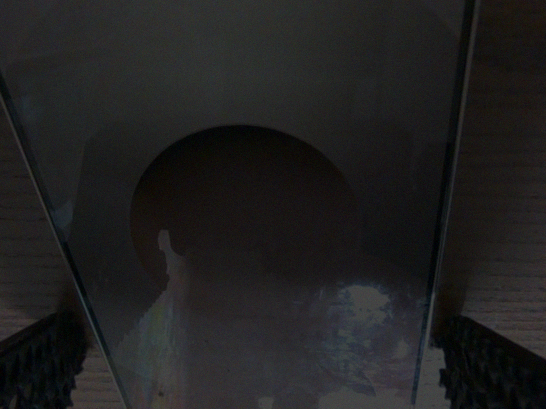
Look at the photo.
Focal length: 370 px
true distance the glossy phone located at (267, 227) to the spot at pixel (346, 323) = 0.033 m
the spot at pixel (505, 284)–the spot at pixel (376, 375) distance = 0.040 m
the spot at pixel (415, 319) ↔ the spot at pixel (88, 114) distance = 0.084 m
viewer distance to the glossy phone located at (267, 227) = 0.076 m
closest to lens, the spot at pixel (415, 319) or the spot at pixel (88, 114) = the spot at pixel (88, 114)
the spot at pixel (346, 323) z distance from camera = 0.088 m
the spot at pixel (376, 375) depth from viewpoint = 0.098 m
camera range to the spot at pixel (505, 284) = 0.089 m
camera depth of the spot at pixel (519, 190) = 0.078 m
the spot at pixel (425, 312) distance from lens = 0.090 m
